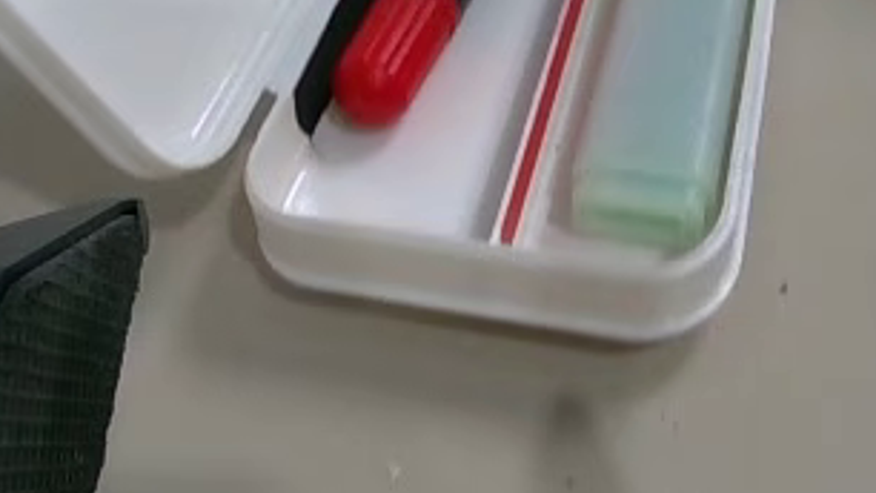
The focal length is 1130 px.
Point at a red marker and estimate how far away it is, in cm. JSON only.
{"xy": [413, 18], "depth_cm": 22.8}
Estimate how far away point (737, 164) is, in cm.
18.8
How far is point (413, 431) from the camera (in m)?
0.183
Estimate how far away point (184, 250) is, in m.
0.218
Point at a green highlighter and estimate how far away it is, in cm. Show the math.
Location: (662, 110)
Endpoints: (611, 26), (743, 48)
Apparent span = √((743 − 611)² + (48 − 26)²) = 134 px
Physical span ≈ 2.6 cm
Distance = focal length × physical span / apparent span = 1130 × 2.6 / 134 = 21.9 cm
